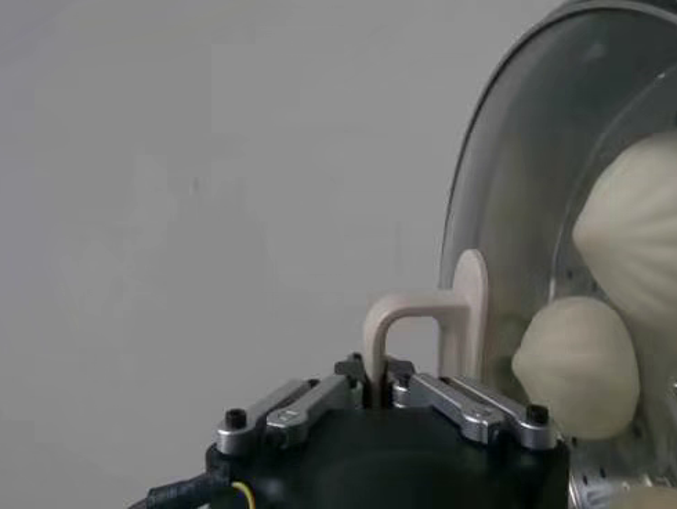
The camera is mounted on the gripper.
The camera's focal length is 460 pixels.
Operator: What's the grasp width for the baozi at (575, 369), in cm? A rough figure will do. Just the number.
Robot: 6
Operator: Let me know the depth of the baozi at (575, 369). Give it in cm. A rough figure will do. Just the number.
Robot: 23
